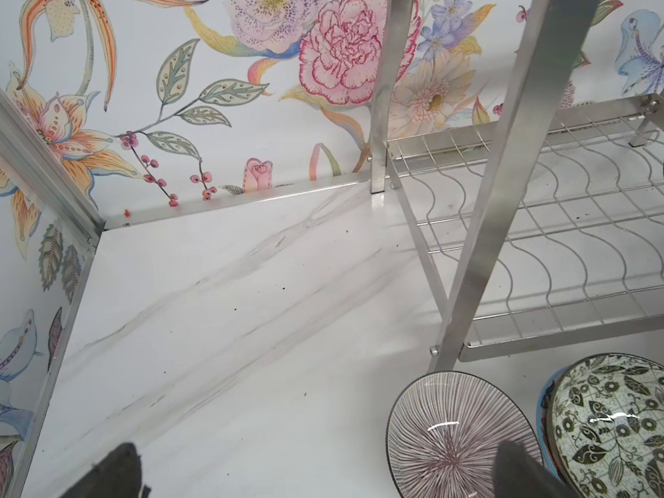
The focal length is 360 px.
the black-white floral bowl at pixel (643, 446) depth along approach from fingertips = 5in
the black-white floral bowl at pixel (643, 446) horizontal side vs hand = right
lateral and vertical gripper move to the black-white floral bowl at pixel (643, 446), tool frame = 10in right / 6in down
